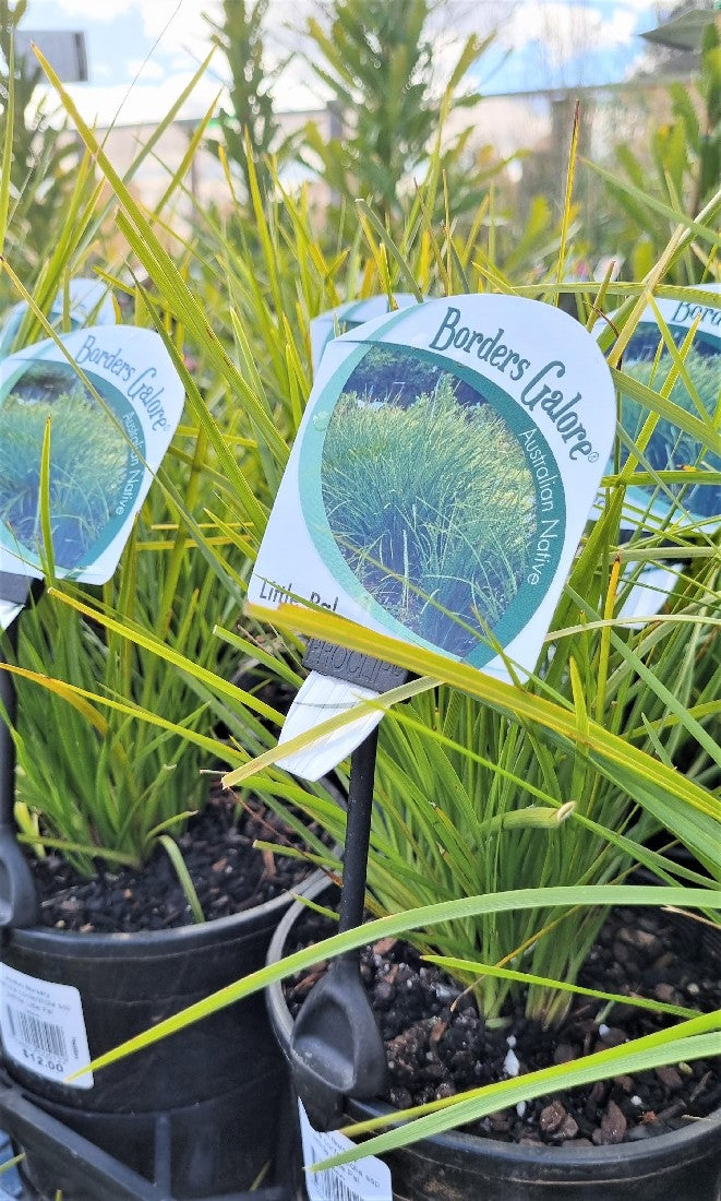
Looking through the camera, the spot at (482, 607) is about thirty-five centimetres away.
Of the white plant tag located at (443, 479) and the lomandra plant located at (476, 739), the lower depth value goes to the white plant tag.
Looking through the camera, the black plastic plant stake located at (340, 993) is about thirty-nine centimetres away.
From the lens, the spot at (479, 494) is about thirty-six centimetres away.
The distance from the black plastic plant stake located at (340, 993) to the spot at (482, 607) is thirteen centimetres.
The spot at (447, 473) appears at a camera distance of thirty-six centimetres.
